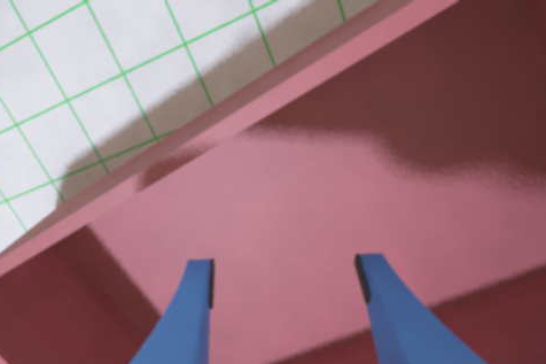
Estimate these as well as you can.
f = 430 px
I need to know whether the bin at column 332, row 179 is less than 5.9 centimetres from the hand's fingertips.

no

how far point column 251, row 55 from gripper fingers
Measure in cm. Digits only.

9.8

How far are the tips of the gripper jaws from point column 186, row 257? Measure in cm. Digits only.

11.0

